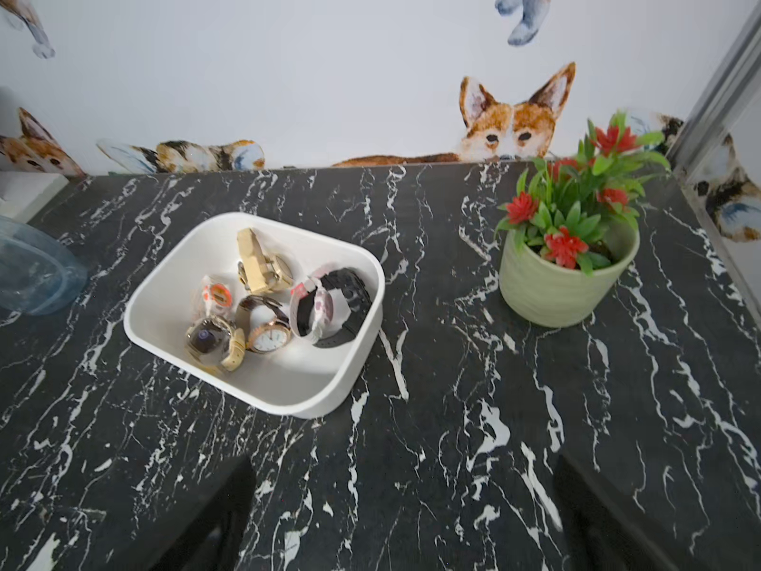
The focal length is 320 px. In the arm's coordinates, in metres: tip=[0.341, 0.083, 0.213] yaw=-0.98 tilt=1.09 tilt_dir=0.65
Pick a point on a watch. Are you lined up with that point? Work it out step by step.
Watch: at (270, 336)
Spot straight below the gripper: (436, 512)
Error right in the picture ≈ -0.165 m
Error up in the picture ≈ 0.141 m
Picture right, in the arm's axes = (cos(yaw), sin(yaw)) = (cos(-0.98), sin(-0.98)) = (0.557, -0.830)
Picture up, in the arm's axes = (-sin(yaw), cos(yaw)) = (0.830, 0.557)
Move = error right × picture right + error up × picture up = -0.165 × (0.557, -0.830) + 0.141 × (0.830, 0.557) = (0.025, 0.215) m
New position = tip + move = (0.341, 0.083) + (0.025, 0.215) = (0.366, 0.298) m
Distance to move = √(0.025² + 0.215²) = 0.216 m
Lined up (within 0.02 m)? 0.216 ≥ 0.02, so no
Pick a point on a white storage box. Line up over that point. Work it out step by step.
White storage box: at (299, 381)
Spot straight below the gripper: (436, 512)
Error right in the picture ≈ -0.136 m
Error up in the picture ≈ 0.104 m
Picture right, in the arm's axes = (cos(yaw), sin(yaw)) = (cos(-0.98), sin(-0.98)) = (0.557, -0.830)
Picture up, in the arm's axes = (-sin(yaw), cos(yaw)) = (0.830, 0.557)
Move = error right × picture right + error up × picture up = -0.136 × (0.557, -0.830) + 0.104 × (0.830, 0.557) = (0.011, 0.171) m
New position = tip + move = (0.341, 0.083) + (0.011, 0.171) = (0.352, 0.254) m
Distance to move = √(0.011² + 0.171²) = 0.171 m
Lined up before moving (within 0.02 m)? 0.171 ≥ 0.02, so no
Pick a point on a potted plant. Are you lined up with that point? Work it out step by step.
Potted plant: at (571, 242)
Spot straight below the gripper: (436, 512)
Error right in the picture ≈ 0.117 m
Error up in the picture ≈ 0.161 m
Picture right, in the arm's axes = (cos(yaw), sin(yaw)) = (cos(-0.98), sin(-0.98)) = (0.557, -0.830)
Picture up, in the arm's axes = (-sin(yaw), cos(yaw)) = (0.830, 0.557)
Move = error right × picture right + error up × picture up = 0.117 × (0.557, -0.830) + 0.161 × (0.830, 0.557) = (0.199, -0.007) m
New position = tip + move = (0.341, 0.083) + (0.199, -0.007) = (0.540, 0.076) m
Distance to move = √(0.199² + (-0.007)²) = 0.199 m
Lined up (within 0.02 m)? 0.199 ≥ 0.02, so no
